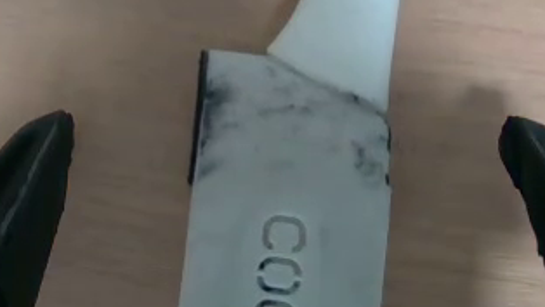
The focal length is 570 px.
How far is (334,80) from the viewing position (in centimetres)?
13.2

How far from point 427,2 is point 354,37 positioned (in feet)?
0.134

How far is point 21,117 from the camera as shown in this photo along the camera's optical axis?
0.147 metres

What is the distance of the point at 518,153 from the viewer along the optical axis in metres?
0.125

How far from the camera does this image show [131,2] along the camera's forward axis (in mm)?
157

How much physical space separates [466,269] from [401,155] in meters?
0.034

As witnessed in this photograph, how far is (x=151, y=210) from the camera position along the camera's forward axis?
0.146 m

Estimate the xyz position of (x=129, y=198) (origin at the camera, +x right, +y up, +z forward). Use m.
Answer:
(-0.037, -0.012, 0.146)

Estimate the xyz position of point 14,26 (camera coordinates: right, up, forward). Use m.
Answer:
(-0.071, 0.035, 0.152)

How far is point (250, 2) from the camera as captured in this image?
16.0 centimetres

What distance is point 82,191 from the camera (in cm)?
14.5

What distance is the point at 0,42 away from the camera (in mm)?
151

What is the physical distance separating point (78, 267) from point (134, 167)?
0.094ft

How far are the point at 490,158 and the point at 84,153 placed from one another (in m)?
0.109

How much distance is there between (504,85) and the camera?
164 mm

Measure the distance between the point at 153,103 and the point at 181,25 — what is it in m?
0.024

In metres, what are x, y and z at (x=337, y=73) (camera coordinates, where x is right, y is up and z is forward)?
(0.015, 0.019, 0.133)
